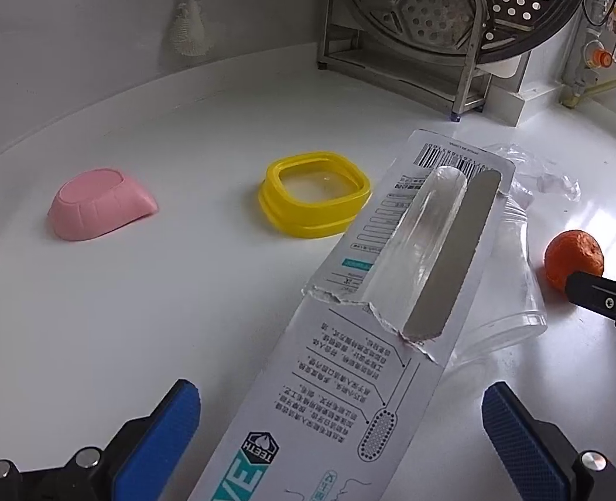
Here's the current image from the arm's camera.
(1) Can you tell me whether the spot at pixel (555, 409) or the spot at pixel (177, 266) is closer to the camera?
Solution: the spot at pixel (555, 409)
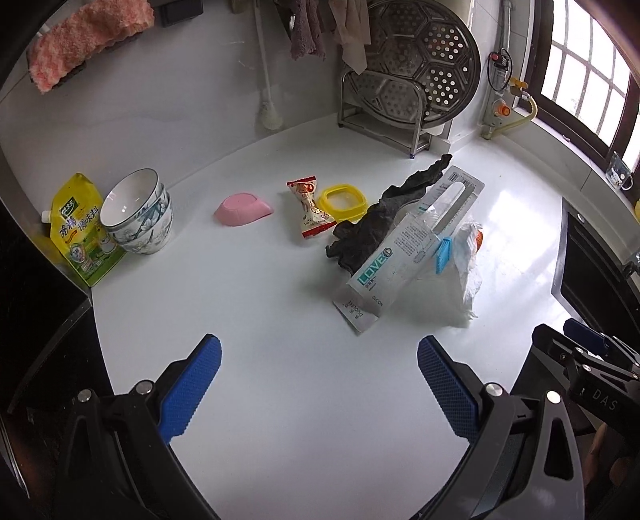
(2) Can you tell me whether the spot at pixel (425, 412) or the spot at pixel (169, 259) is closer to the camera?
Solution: the spot at pixel (425, 412)
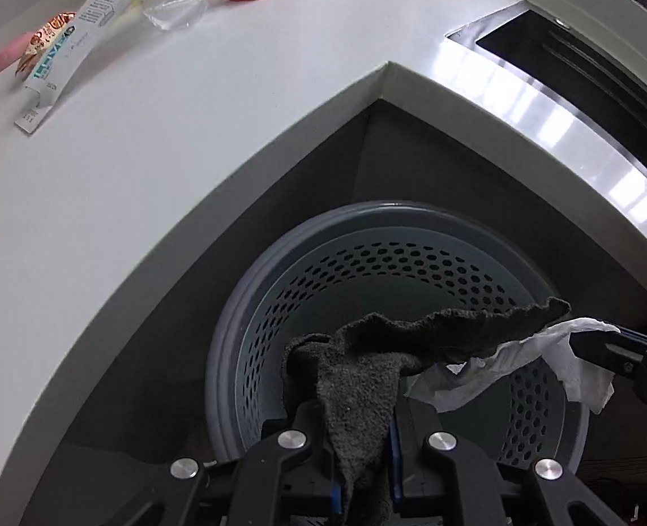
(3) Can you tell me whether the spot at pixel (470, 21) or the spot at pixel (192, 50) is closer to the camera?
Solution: the spot at pixel (192, 50)
